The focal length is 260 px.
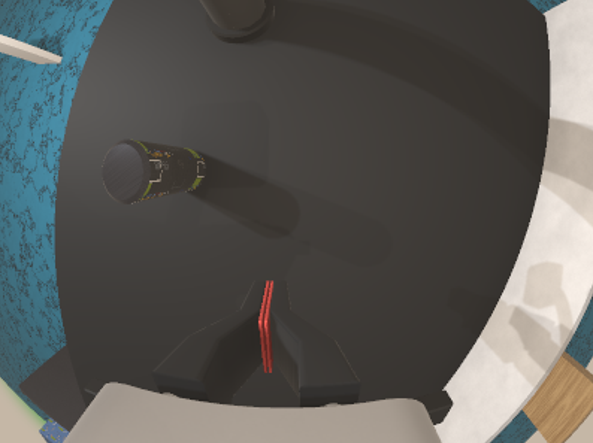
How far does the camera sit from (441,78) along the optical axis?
271 mm

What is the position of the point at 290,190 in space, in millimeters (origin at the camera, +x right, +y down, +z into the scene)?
(-7, -37, 304)

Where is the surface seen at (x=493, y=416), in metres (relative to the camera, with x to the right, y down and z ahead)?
(0.305, 0.305, 0.232)

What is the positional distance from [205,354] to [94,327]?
50.1 centimetres

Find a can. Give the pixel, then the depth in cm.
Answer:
(150, 170), 17.2 cm

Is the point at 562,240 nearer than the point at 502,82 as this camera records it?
Yes

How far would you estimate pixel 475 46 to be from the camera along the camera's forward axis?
0.840ft

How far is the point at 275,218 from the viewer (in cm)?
31.1

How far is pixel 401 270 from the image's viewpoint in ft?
1.060

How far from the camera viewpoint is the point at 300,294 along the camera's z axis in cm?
33.1

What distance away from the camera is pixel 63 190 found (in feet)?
1.002

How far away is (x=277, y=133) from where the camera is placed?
290mm

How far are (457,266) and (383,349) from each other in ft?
0.553

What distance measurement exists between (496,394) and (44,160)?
6.703ft

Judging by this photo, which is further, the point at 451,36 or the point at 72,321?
the point at 72,321

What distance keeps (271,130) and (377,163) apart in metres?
0.133

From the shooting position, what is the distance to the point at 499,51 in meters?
0.254
